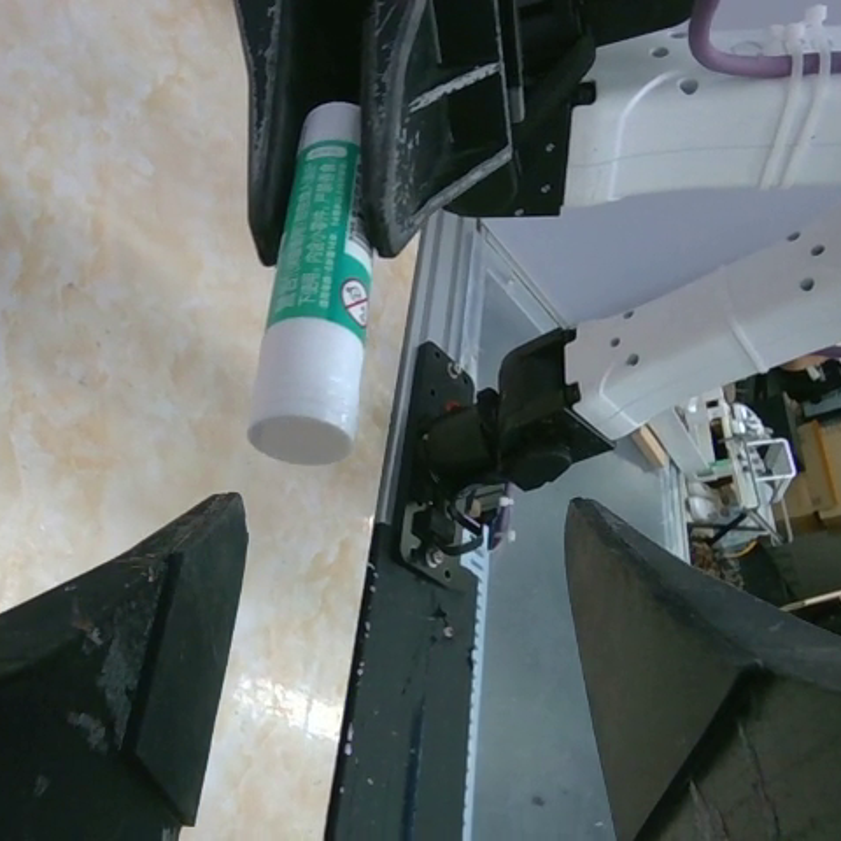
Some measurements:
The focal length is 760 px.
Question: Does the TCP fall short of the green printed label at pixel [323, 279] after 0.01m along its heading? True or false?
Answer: True

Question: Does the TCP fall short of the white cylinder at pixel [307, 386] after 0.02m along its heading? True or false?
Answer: False

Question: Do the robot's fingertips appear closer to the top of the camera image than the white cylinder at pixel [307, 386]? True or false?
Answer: False.

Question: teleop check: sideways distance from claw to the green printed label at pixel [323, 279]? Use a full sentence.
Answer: The horizontal offset in the image from the tool tip to the green printed label at pixel [323, 279] is 14mm left.

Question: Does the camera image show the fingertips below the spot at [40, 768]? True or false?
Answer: False.

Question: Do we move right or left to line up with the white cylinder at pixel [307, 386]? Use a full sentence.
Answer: From the hand's current position, the white cylinder at pixel [307, 386] is to the left.

